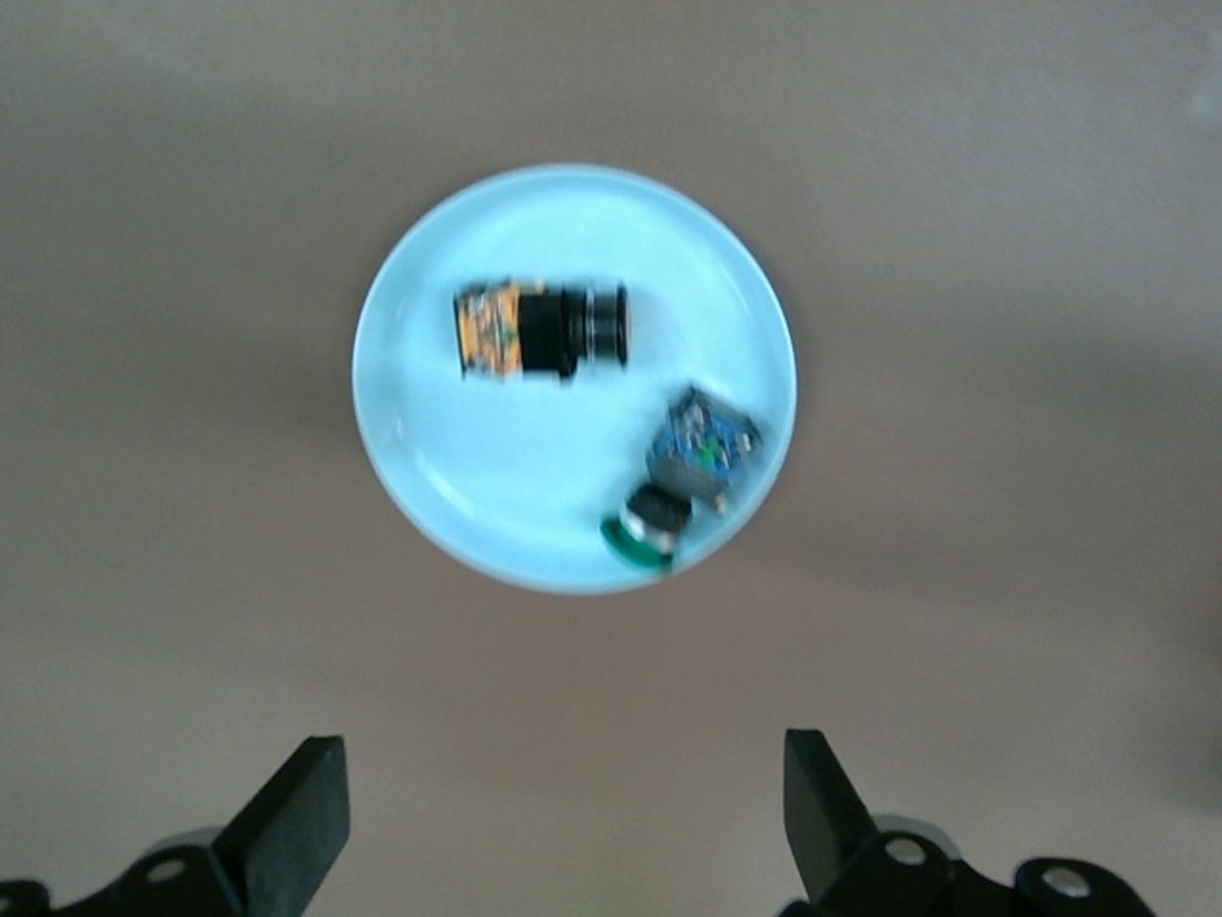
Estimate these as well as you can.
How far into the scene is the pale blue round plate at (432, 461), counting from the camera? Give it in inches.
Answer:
Roughly 13.5 in.
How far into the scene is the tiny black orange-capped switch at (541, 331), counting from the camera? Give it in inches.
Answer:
Roughly 11.3 in.
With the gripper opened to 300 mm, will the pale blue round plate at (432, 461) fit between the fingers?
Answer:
Yes.
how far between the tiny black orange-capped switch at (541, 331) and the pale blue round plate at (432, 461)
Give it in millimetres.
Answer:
Roughly 93 mm.
